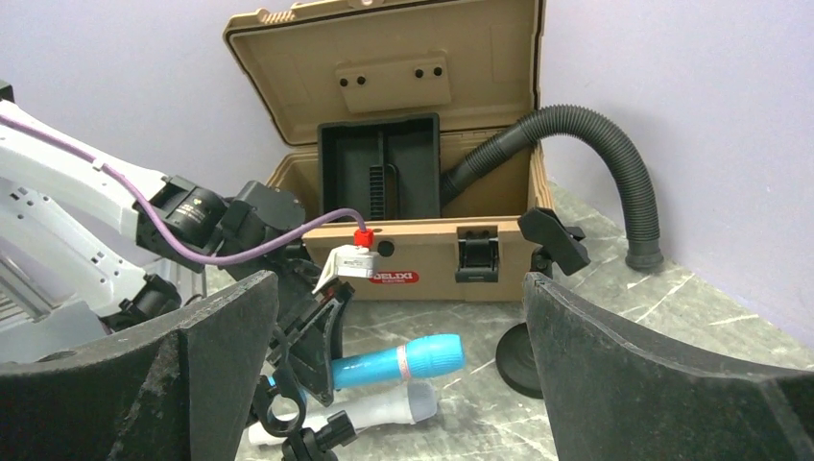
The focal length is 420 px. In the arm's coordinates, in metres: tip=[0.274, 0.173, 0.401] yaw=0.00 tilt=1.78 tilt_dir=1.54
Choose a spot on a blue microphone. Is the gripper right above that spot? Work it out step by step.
Blue microphone: at (403, 363)
Going straight down, the gripper lands: below the picture
Gap right in the picture ≈ -0.046 m
Gap up in the picture ≈ 0.158 m
Picture right, in the arm's axes = (cos(yaw), sin(yaw)) = (cos(0.00), sin(0.00)) = (1.000, 0.000)
Picture up, in the arm's axes = (-sin(yaw), cos(yaw)) = (0.000, 1.000)
Move = gap right × picture right + gap up × picture up = -0.046 × (1.000, 0.000) + 0.158 × (0.000, 1.000) = (-0.046, 0.158) m
Target = tip + move = (0.274, 0.173) + (-0.046, 0.158) = (0.228, 0.331) m
Distance to move = √((-0.046)² + 0.158²) = 0.165 m
Lined up (within 0.02 m)? 0.165 ≥ 0.02, so no
